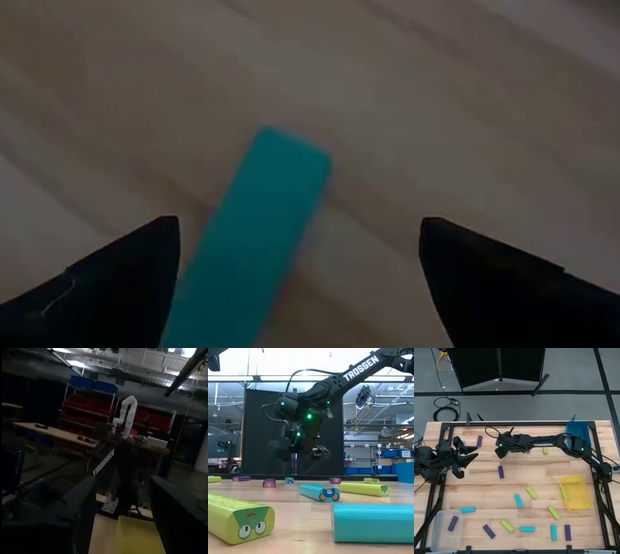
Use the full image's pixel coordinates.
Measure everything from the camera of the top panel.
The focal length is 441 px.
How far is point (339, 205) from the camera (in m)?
0.13
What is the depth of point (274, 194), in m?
0.13
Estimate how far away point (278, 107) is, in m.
0.14
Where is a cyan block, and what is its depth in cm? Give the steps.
Location: (238, 266)
Edge pixels: (195, 253), (279, 293)
Apparent size = √((279 - 195)² + (293 - 253)²) = 93 px
True size ≈ 2.6 cm
Depth = focal length · true size / apparent size = 441 · 2.6 / 93 = 12.3 cm
